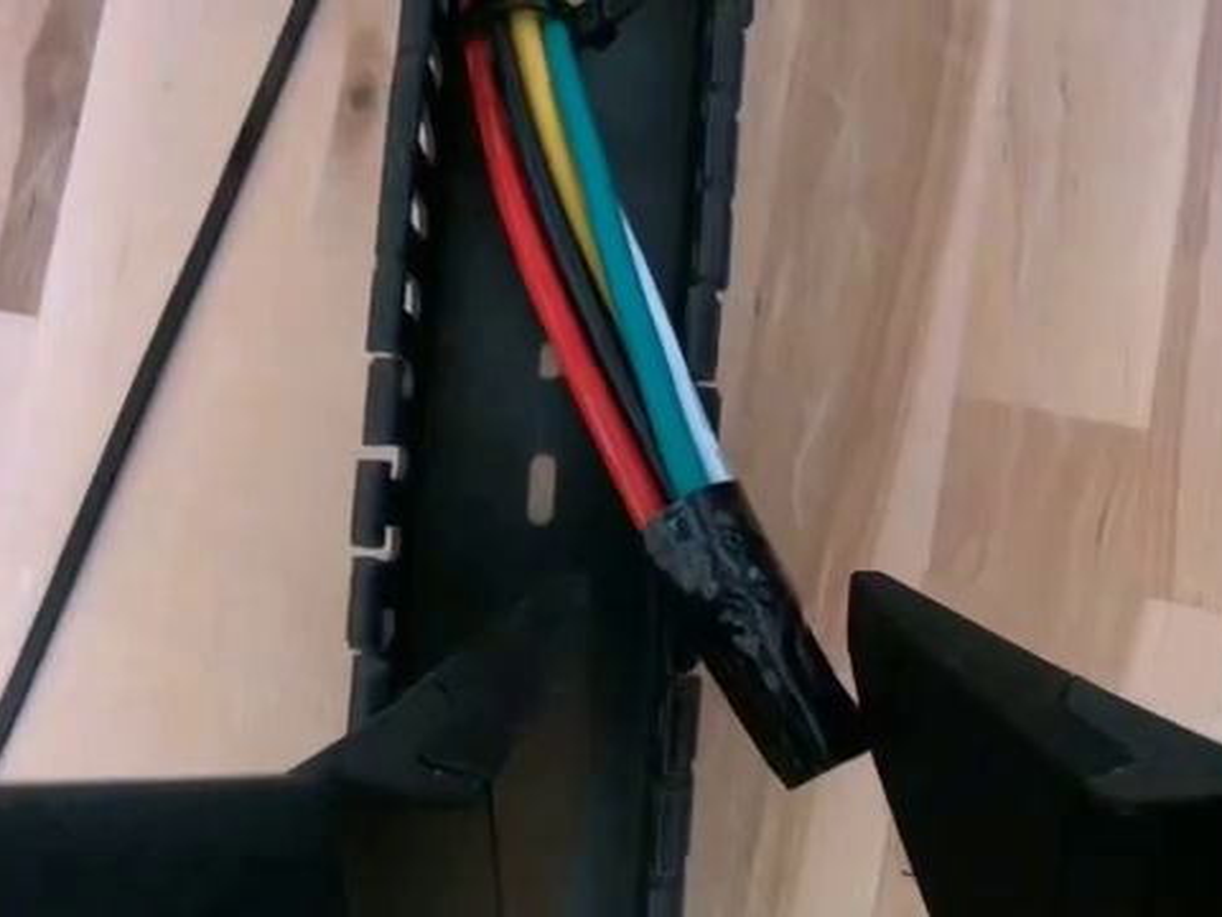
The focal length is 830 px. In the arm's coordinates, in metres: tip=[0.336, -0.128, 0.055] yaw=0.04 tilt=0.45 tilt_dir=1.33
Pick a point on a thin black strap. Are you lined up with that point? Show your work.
Thin black strap: pixel (156, 355)
Going straight down, the gripper lands at: (729, 611)
Offset right in the picture: about -0.098 m
Offset up in the picture: about 0.044 m
Picture right, in the arm's axes = (cos(yaw), sin(yaw)) = (cos(0.04), sin(0.04)) = (0.999, 0.040)
Picture up, in the arm's axes = (-sin(yaw), cos(yaw)) = (-0.040, 0.999)
Move = offset right * picture right + offset up * picture up = -0.098 * (0.999, 0.040) + 0.044 * (-0.040, 0.999) = (-0.100, 0.040) m
New position = tip + move = (0.336, -0.128) + (-0.100, 0.040) = (0.236, -0.088) m
Distance to move = sqrt((-0.100)^2 + 0.040^2) = 0.108 m
Lined up (within 0.02 m)? 0.108 >= 0.02, so no
